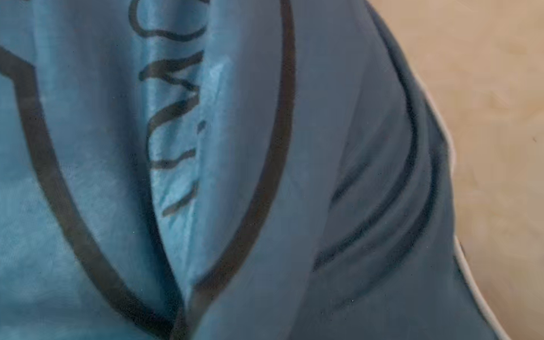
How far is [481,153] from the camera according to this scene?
32.8 centimetres

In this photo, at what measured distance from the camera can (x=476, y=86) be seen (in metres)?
0.346

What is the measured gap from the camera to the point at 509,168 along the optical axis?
0.321 metres

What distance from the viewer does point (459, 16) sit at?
14.72 inches

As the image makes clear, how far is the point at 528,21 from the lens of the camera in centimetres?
35.4

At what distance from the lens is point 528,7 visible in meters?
0.359
